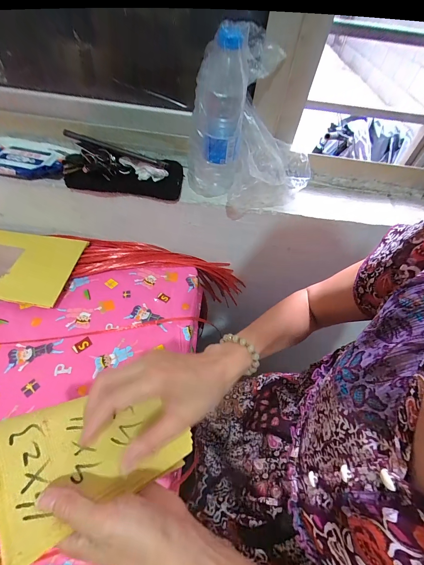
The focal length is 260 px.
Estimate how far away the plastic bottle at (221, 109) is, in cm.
43.5
